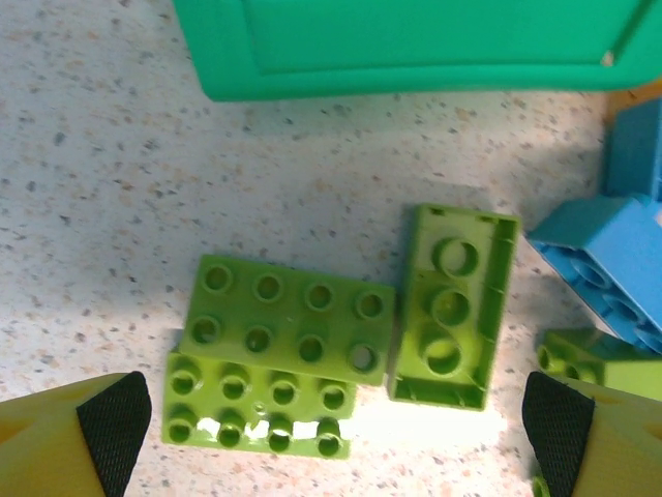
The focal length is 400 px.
- As the picture shows it, must the blue brick near (601, 242) be moved right or left so that it lines up with the unmoving gripper?
= left
- Quick one: in the image, is the blue brick near (601, 242) right of the lime green lego near (460, 253) or left of it?
= right
- Is the straight-line distance between the gripper's fingertips and the lime green brick near (221, 404) at most 9.5 cm?
= yes
- Looking at the frame, which way is the blue brick near (601, 242) from the lime green brick near (221, 404), up or down?
= up
- To put the lime green lego near (460, 253) at the lime green brick near (221, 404), which way in the frame must it move? Answer with up or down.
= down
- Does a 7 cm forward stroke of the gripper leave the fingertips short of the lime green lego near (460, 253)?
= no
